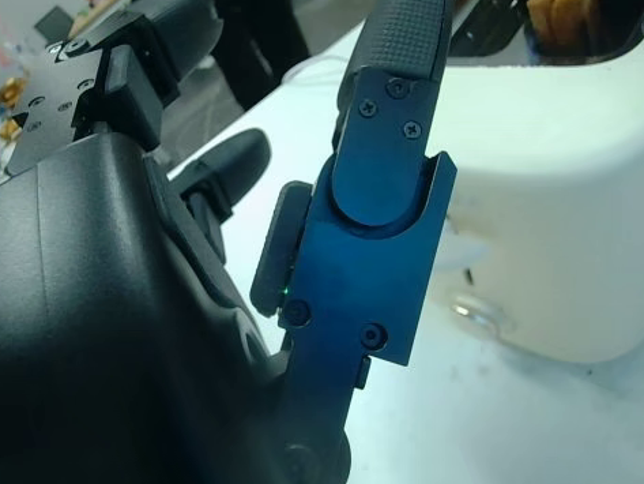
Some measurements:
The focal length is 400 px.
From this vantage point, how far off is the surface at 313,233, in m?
About 0.086 m.

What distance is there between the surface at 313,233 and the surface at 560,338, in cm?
approx 18.3 cm

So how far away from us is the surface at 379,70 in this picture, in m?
It's 0.089 m away.

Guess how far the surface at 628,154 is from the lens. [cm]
I'd say 12.9 cm.

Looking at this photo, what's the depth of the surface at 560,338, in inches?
Close to 8.5 in.

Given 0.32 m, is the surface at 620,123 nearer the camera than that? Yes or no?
yes

